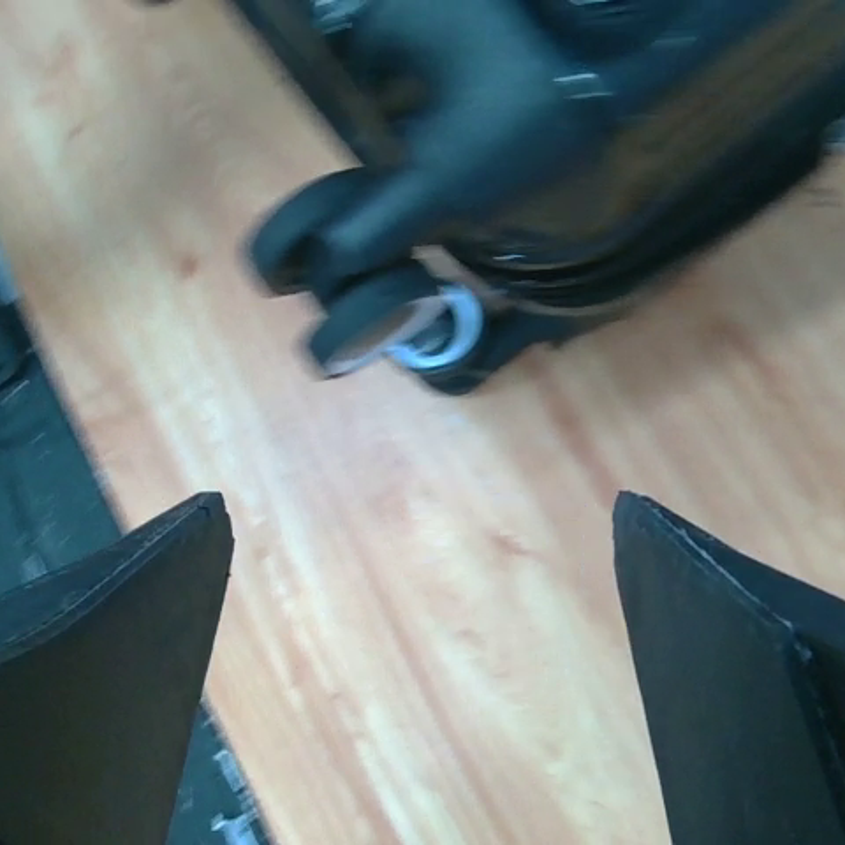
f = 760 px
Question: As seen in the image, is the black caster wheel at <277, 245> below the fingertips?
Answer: No.

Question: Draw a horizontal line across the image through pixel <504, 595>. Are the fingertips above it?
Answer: Yes.

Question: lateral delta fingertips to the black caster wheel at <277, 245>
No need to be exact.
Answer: 4cm left.

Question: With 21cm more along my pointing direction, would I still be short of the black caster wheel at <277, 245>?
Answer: No.

